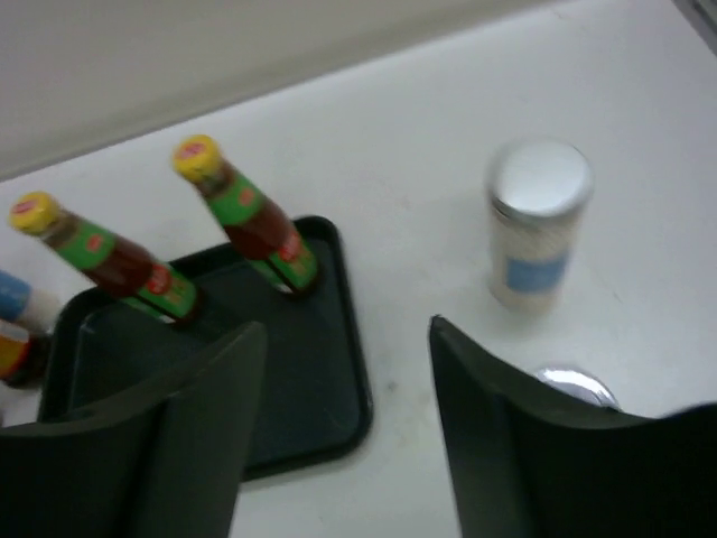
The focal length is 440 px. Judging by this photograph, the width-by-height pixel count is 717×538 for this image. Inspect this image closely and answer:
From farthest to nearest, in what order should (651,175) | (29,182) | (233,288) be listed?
1. (29,182)
2. (233,288)
3. (651,175)

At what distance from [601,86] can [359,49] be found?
0.309 m

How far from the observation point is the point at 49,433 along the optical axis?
0.056m

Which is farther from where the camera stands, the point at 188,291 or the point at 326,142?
the point at 326,142

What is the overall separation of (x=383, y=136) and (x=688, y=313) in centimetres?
34.3

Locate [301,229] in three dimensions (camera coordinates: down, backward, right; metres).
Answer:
(-0.046, -0.462, -0.061)

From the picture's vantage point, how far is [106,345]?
48.3 cm

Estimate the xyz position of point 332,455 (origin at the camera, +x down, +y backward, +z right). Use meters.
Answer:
(0.146, -0.351, -0.023)

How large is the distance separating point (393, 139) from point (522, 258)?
264 mm

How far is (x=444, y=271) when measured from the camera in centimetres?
41.1

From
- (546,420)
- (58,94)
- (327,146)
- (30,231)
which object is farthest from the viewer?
(58,94)

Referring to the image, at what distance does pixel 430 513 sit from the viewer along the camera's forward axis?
32.6cm

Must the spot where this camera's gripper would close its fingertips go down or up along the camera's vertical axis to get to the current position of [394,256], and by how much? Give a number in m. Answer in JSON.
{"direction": "up", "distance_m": 0.036}

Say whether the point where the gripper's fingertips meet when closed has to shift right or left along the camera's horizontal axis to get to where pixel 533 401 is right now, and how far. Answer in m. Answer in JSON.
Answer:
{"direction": "right", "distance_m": 0.036}

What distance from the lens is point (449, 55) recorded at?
0.542m

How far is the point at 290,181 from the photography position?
519 millimetres

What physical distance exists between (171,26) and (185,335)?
0.389 meters

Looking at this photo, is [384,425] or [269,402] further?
[269,402]

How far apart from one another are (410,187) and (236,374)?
0.376 m

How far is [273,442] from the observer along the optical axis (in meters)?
0.382

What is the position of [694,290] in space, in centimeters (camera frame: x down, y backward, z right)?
(1.4, -34.5, 26.5)

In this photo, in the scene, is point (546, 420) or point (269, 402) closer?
point (546, 420)

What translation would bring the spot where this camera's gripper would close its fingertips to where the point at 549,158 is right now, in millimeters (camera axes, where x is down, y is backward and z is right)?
(-88, -113, 118)

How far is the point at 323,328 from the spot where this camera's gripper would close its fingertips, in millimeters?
274

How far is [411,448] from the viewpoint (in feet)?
1.148

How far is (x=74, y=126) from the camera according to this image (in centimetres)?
67.3

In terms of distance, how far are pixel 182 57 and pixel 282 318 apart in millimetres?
402
